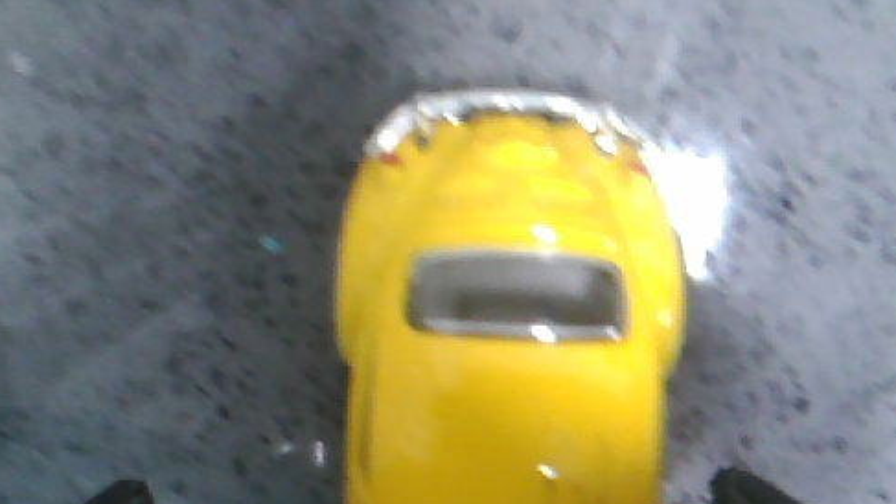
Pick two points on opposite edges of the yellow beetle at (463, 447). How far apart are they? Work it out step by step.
Actual span: about 3.7 cm
Edges: (349, 446), (661, 451)
Span in the image = sqrt((661 - 349)^2 + (451 - 446)^2) = 312 px
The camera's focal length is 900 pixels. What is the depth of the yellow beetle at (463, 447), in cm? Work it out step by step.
Depth = focal length * actual span / span in the image = 900 * 3.7 / 312 = 10.7 cm
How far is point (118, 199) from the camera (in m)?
0.13
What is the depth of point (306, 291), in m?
0.13
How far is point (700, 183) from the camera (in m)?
0.13
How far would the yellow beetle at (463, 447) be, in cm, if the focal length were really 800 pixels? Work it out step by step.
Depth = focal length * actual span / span in the image = 800 * 3.7 / 312 = 9.5 cm
